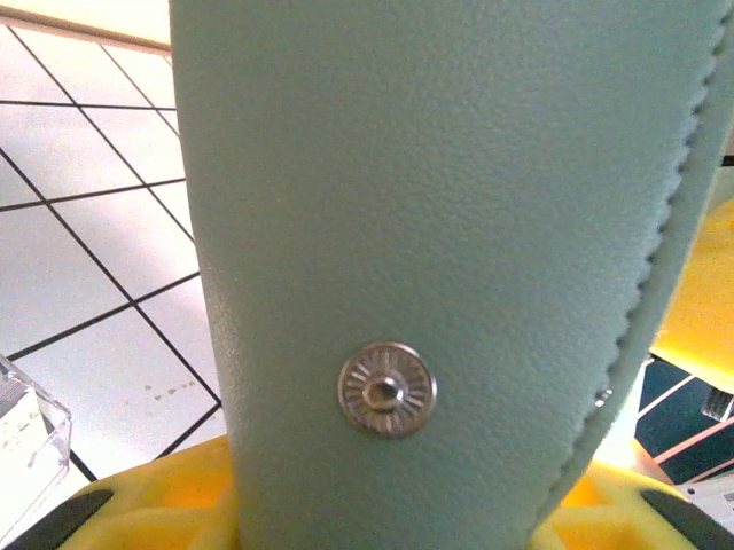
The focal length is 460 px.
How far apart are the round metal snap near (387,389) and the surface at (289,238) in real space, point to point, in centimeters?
About 2.0 centimeters
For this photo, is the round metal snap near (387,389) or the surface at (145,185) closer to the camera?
The round metal snap near (387,389)
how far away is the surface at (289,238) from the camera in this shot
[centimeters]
About 5.2 centimeters
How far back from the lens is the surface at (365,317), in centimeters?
About 5.0 centimeters
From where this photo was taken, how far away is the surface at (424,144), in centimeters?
About 4.7 centimeters
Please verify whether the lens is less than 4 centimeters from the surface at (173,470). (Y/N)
N
